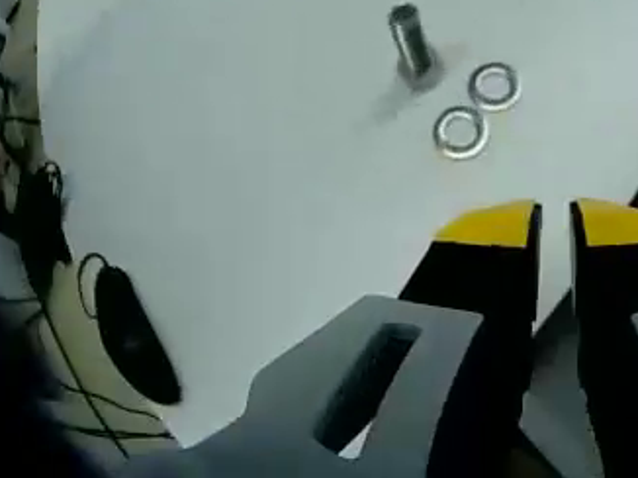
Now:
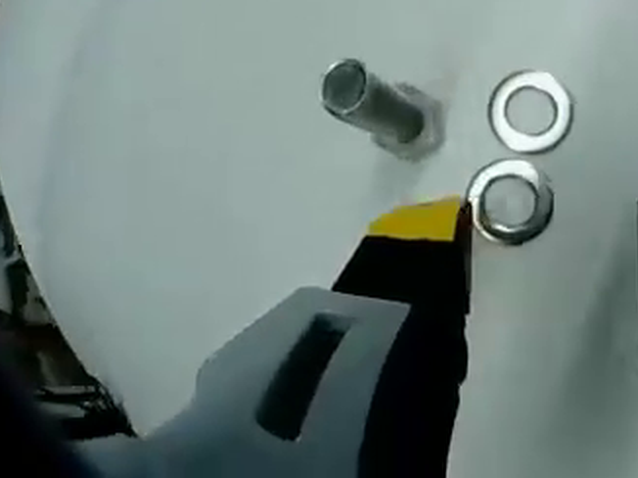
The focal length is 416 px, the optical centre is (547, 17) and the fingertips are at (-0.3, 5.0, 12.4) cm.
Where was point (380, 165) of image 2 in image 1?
[393, 84]
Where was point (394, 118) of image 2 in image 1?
[417, 54]
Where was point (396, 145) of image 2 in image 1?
[411, 73]
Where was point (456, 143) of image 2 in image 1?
[443, 89]
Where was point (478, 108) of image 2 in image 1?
[464, 75]
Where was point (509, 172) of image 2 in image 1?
[467, 116]
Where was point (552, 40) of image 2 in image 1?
[527, 54]
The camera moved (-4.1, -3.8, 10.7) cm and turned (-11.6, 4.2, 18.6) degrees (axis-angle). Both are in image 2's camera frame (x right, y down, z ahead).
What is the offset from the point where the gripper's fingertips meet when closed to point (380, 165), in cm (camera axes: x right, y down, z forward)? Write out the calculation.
Match in image 1: (393, 84)
Lens distortion: large, but it mostly cancels out here
With the camera's turn undone = (393, 84) rotated by (11.6, -4.2, -18.6) degrees = (378, 52)
Shift in y = 52 − 165 = -113 px
Pixels from centre = 52 − 17 = 35 px
Depth = (focal length × move down − pixels from centre × move ahead) ÷ shift = (416 × (-3.8) − 35 × 10.7) ÷ (-113) = (-1580.8 − 374.5) ÷ (-113) = -1955.3 ÷ (-113) = 17.3 cm
Right of the camera ≈ -7.7 cm
Down from the camera ≈ 6.8 cm
Offset = (right, down, depth) − fingertips = (-7.7, 6.8, 17.3) − (-0.3, 5.0, 12.4) = (-7.4, 1.8, 4.9) cm
Would closing now pinch that exact spot? no
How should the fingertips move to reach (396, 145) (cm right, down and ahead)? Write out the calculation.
Match in image 1: (411, 73)
Lens distortion: large, but it mostly cancels out here
With the camera's turn undone = (411, 73) rotated by (11.6, -4.2, -18.6) degrees = (391, 36)
Shift in y = 36 − 145 = -109 px
Pixels from centre = 36 − 17 = 19 px
Depth = (focal length × move down − pixels from centre × move ahead) ÷ shift = (416 × (-3.8) − 19 × 10.7) ÷ (-109) = (-1580.8 − 203.3) ÷ (-109) = -1784.1 ÷ (-109) = 16.4 cm
Right of the camera ≈ -6.4 cm
Down from the camera ≈ 5.5 cm
Offset = (right, down, depth) − fingertips = (-6.4, 5.5, 16.4) − (-0.3, 5.0, 12.4) = (-6.1, 0.5, 4.0) cm
Would closing now pinch that exact spot? no
